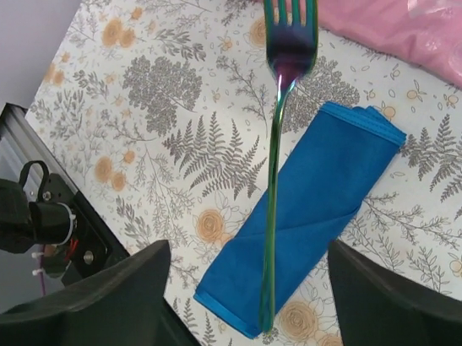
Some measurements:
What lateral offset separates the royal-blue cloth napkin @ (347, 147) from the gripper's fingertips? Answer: 0.089 m right, roughly.
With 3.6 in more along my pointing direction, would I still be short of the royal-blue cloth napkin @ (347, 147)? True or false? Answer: True
